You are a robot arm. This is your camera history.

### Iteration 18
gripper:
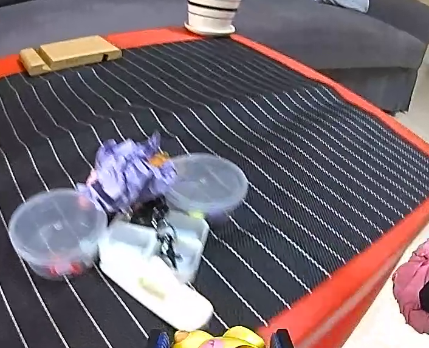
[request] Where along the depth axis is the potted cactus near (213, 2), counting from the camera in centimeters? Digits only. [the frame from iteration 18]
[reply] 57

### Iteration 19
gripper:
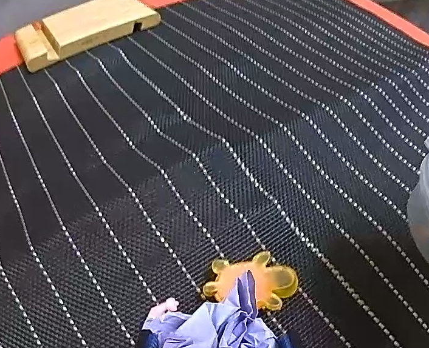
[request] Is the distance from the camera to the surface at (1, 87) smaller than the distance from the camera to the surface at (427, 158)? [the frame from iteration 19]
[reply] no
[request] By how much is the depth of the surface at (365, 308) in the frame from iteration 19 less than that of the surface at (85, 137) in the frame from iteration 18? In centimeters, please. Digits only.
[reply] 14

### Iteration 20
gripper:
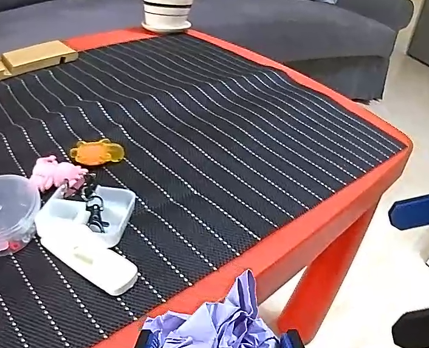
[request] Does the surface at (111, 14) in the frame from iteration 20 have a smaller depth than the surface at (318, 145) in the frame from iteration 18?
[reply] no
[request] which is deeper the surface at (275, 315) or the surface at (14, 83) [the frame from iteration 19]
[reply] surface at (14, 83)

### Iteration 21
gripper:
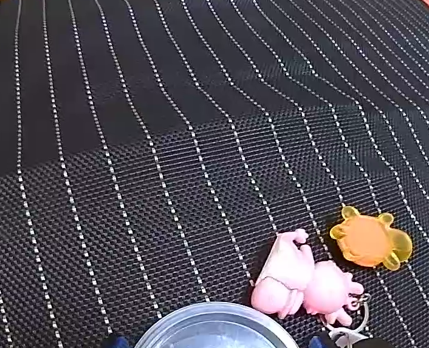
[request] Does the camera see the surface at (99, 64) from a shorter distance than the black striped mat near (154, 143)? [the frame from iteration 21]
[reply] no
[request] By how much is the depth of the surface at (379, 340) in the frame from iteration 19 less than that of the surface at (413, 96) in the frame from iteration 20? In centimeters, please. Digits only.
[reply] 197

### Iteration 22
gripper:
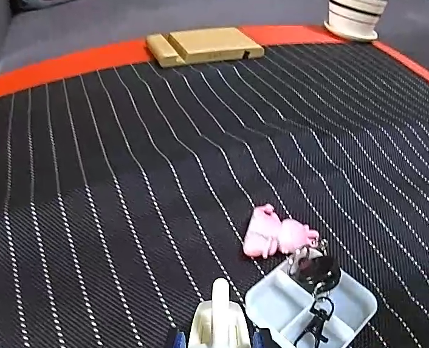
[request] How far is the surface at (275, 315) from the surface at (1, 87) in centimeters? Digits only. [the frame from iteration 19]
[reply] 29
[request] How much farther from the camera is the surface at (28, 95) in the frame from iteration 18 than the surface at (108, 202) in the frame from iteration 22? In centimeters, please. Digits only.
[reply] 14
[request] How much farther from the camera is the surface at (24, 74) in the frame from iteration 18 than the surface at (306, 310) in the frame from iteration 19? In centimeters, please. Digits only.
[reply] 26
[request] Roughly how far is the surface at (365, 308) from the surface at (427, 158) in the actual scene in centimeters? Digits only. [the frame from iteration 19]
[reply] 8
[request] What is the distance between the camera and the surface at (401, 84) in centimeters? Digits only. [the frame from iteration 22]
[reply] 44
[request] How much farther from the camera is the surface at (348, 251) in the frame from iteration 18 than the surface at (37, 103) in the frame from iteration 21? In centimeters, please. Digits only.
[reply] 7
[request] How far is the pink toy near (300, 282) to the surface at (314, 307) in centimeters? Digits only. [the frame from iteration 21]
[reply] 1
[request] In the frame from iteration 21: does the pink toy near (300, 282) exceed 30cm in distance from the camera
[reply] no
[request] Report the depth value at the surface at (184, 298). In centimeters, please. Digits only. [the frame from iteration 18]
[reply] 19
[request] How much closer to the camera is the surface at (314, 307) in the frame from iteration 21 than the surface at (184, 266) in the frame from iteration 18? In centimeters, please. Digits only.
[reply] 7
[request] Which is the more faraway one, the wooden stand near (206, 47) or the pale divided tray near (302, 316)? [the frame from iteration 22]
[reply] wooden stand
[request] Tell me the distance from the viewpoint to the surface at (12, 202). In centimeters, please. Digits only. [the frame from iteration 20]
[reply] 22
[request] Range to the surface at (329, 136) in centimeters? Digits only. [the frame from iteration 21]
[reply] 19
